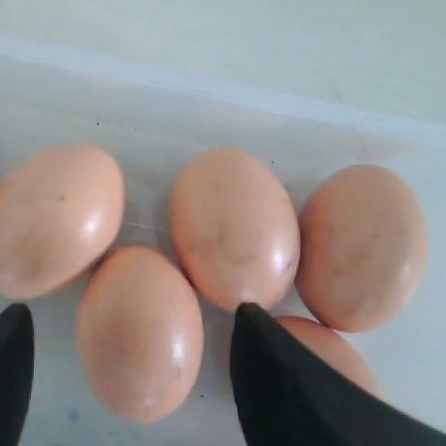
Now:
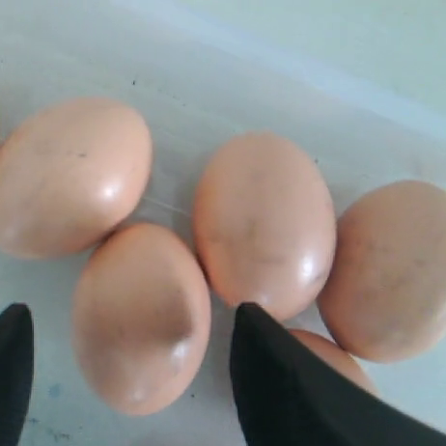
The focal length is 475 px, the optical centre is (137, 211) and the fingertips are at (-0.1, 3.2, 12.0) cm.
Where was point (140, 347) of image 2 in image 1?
[143, 359]
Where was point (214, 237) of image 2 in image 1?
[193, 248]
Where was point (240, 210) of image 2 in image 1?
[211, 220]
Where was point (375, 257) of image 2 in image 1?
[336, 238]
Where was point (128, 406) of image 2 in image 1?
[142, 416]
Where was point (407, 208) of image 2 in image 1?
[356, 190]
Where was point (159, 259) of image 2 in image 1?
[147, 276]
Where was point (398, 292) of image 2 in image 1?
[361, 266]
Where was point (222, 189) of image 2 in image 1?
[190, 204]
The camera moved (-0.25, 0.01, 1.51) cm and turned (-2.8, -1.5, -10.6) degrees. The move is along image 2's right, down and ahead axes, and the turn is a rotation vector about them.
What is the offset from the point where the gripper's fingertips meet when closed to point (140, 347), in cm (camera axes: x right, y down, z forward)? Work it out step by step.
Same point in image 1: (143, 359)
Lens distortion: small
With the camera's turn undone = (143, 359) rotated by (2.8, 1.5, 10.6) degrees = (130, 334)
Parallax in y = 334 - 347 = -13 px
Pixels from centre = 334 - 211 = 123 px
Depth = (focal length × move down - pixels from centre × move ahead) / parallax = (475 × 0.01 - 123 × 1.51) / (-13) = (4.75 - 185.73) / (-13) = -180.98 / (-13) = 13.9 cm
Right of the camera = (x - centre x) × depth / focal length = (140 - 137) × 13.9 / 475 = 0.1 cm
Down from the camera = (y - centre y) × depth / focal length = (347 - 211) × 13.9 / 475 = 4.0 cm
From the fingertips = (right, down, depth) - fingertips = (0.1, 4.0, 13.9) - (-0.1, 3.2, 12.0) = (0.2, 0.8, 1.9) cm
If I closed now, would that point be between the fingertips? maybe
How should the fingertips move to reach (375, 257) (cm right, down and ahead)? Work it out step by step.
Same point in image 1: (336, 238)
Lens distortion: small
With the camera's turn undone = (336, 238) rotated by (2.8, 1.5, 10.6) degrees = (344, 253)
Parallax in x = 344 - 375 = -31 px
Pixels from centre = 344 - 137 = 207 px
Depth = (focal length × move right - pixels from centre × move ahead) / parallax = (475 × (-0.25) - 207 × 1.51) / (-31) = (-118.75 - 312.57) / (-31) = -431.32 / (-31) = 13.9 cm
Right of the camera = (x - centre x) × depth / focal length = (375 - 137) × 13.9 / 475 = 7.0 cm
Down from the camera = (y - centre y) × depth / focal length = (257 - 211) × 13.9 / 475 = 1.3 cm
From the fingertips = (right, down, depth) - fingertips = (7.0, 1.3, 13.9) - (-0.1, 3.2, 12.0) = (7.1, -1.9, 1.9) cm
If I closed now, would that point be between the fingertips? no
